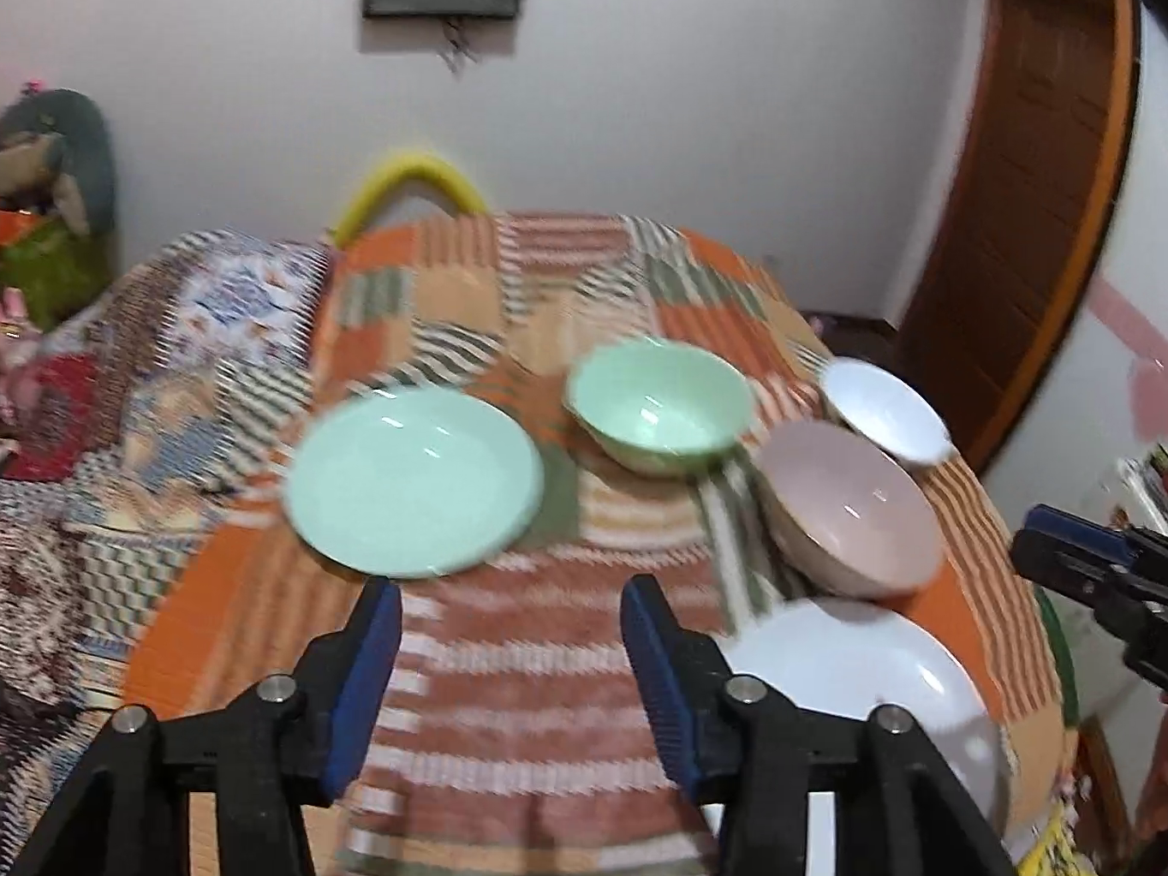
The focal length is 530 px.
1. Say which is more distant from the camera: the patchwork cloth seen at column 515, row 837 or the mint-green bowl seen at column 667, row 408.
The mint-green bowl
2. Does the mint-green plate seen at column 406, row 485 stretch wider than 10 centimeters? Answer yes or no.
Yes
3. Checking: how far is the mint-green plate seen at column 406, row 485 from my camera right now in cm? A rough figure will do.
About 38 centimeters
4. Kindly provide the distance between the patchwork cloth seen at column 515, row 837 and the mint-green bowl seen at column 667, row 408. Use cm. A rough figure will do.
About 35 centimeters
